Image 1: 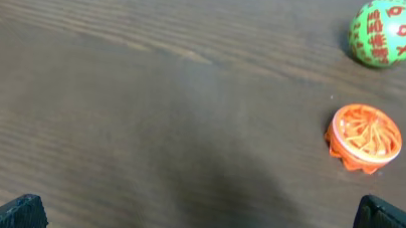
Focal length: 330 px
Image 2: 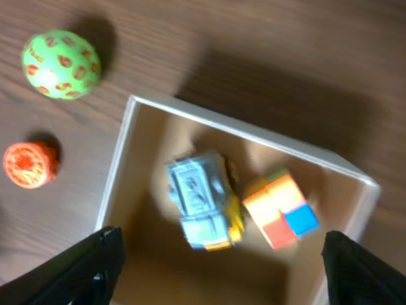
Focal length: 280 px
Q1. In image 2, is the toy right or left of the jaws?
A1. Left

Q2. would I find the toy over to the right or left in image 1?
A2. Right

